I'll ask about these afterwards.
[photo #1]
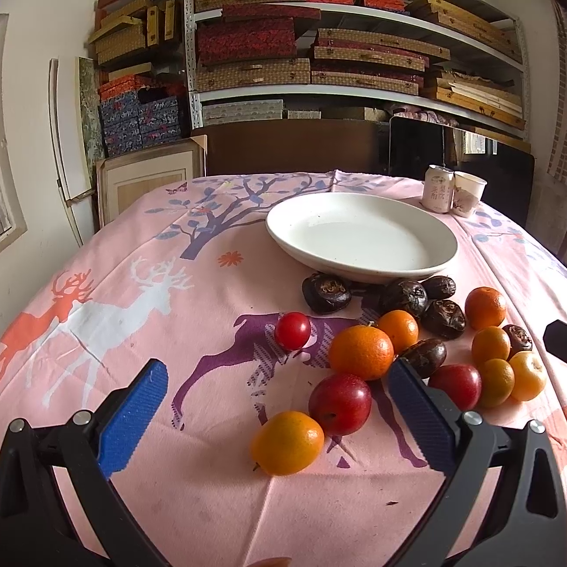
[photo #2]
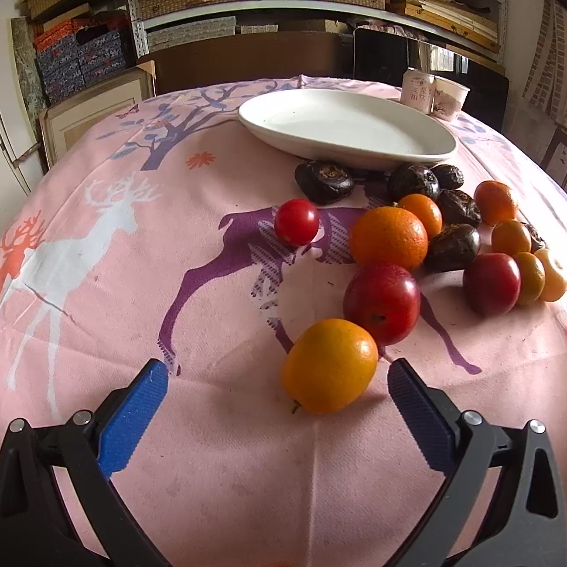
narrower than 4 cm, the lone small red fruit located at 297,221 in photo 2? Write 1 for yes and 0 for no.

1

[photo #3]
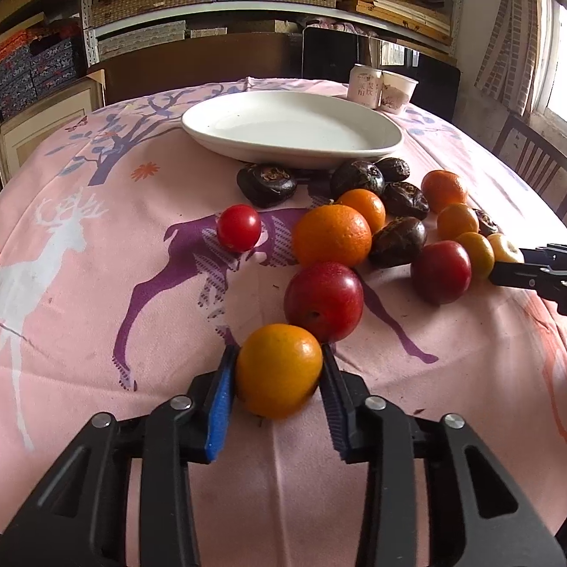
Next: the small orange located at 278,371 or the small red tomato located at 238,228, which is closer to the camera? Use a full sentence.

In the depth comparison of the small orange located at 278,371 and the small red tomato located at 238,228, the closer one is the small orange.

